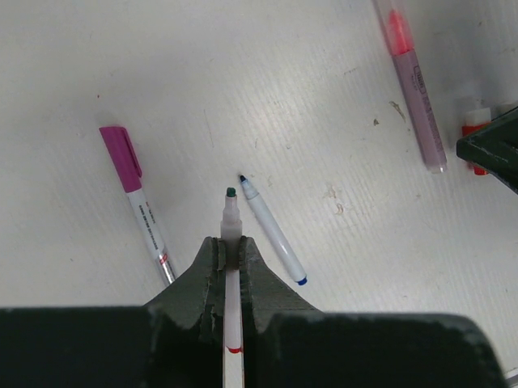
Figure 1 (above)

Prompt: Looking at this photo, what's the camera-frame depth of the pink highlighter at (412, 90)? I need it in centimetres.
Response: approx. 22.6 centimeters

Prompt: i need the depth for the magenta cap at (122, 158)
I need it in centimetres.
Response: approx. 20.7 centimeters

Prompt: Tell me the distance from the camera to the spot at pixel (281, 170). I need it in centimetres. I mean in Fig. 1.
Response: approx. 23.0 centimeters

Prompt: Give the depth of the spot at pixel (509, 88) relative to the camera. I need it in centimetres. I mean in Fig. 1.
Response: approx. 23.8 centimeters

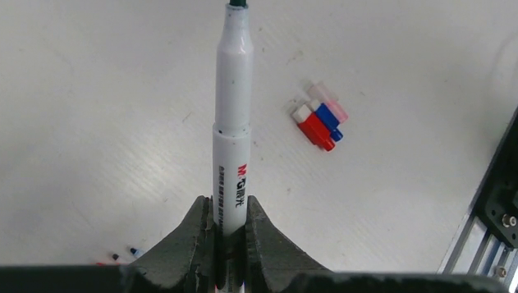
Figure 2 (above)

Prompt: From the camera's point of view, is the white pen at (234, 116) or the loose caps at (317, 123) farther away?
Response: the loose caps

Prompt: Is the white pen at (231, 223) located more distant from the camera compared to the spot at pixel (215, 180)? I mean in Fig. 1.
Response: no

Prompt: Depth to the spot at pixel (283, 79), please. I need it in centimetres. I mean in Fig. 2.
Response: approx. 28.3 centimeters

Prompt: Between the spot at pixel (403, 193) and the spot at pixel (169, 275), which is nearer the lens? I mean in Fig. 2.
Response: the spot at pixel (169, 275)

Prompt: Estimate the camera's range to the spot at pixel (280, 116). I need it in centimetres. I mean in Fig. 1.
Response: approx. 22.2 centimeters

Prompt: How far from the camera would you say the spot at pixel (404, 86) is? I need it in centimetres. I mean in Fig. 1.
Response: approx. 22.8 centimeters

